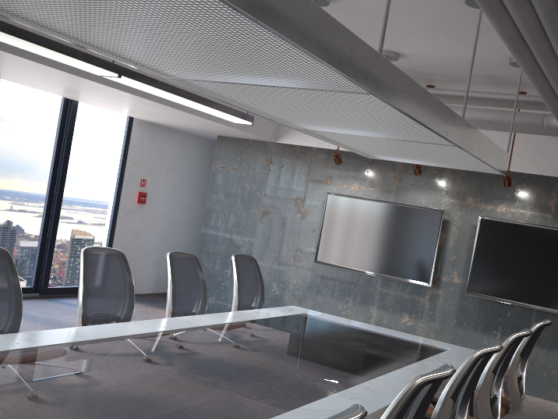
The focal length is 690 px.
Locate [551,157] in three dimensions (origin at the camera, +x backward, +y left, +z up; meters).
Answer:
(-7.91, -3.16, 0.61)

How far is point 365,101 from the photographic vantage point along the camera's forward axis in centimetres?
375

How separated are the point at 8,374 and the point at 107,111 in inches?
269

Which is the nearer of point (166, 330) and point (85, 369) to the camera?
point (85, 369)

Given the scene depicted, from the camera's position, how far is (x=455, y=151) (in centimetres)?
530

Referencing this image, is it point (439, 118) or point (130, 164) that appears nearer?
point (439, 118)

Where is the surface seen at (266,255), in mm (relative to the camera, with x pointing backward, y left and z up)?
(-9665, 177, -643)

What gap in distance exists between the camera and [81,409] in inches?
109

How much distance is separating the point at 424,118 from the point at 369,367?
5.30 ft

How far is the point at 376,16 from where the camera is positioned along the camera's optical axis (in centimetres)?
572

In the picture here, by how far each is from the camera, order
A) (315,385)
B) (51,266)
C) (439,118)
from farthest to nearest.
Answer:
(51,266), (439,118), (315,385)

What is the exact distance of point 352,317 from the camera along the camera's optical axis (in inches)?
353

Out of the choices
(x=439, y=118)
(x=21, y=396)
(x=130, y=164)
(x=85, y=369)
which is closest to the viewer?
(x=21, y=396)

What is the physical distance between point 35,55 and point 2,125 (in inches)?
95.6

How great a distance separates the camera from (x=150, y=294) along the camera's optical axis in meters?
10.7

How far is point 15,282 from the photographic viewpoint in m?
4.16

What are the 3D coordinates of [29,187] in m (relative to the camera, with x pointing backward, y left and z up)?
(-8.64, 3.07, 0.27)

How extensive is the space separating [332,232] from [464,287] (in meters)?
1.85

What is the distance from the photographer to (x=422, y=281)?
8.41 m

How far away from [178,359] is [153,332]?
635 mm

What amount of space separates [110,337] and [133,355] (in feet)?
1.25

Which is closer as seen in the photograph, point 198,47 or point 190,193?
point 198,47

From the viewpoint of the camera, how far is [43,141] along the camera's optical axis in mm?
8720
